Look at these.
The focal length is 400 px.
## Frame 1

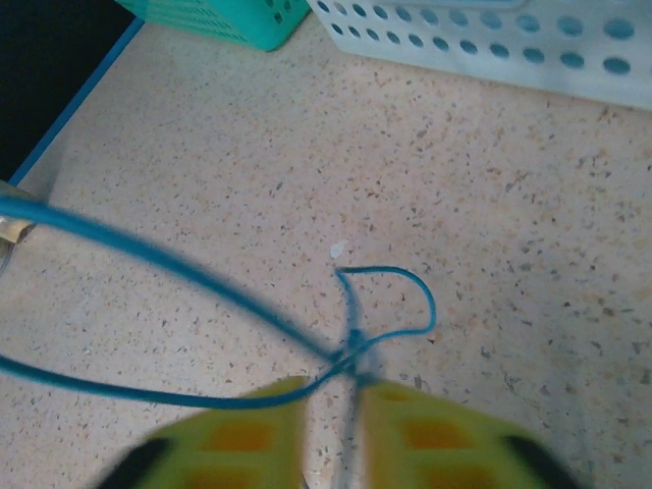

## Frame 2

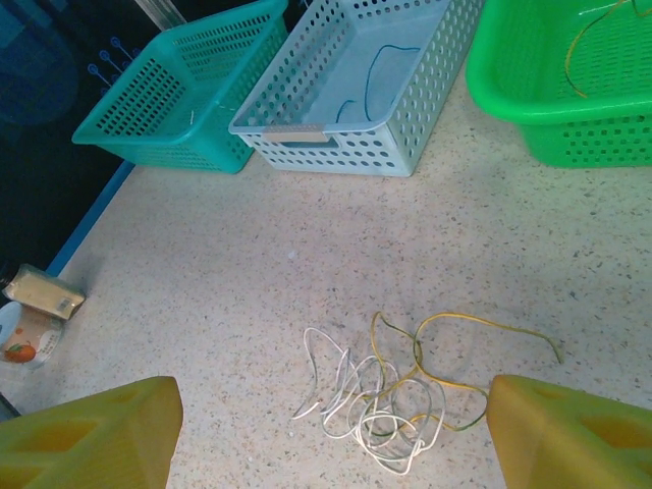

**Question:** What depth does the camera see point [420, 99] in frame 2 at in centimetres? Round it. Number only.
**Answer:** 37

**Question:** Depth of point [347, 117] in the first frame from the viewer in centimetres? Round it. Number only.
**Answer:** 23

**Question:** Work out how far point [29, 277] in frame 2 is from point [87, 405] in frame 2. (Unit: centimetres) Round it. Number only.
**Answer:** 55

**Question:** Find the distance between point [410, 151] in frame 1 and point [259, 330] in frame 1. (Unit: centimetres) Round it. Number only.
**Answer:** 11

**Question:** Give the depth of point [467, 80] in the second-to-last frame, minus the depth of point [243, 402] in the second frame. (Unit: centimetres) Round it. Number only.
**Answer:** -15

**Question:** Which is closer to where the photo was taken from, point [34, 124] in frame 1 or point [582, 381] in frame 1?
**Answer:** point [582, 381] in frame 1

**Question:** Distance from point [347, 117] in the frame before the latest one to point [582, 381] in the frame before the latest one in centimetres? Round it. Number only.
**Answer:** 17

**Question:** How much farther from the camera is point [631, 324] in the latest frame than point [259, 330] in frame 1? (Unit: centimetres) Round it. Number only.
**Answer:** 5

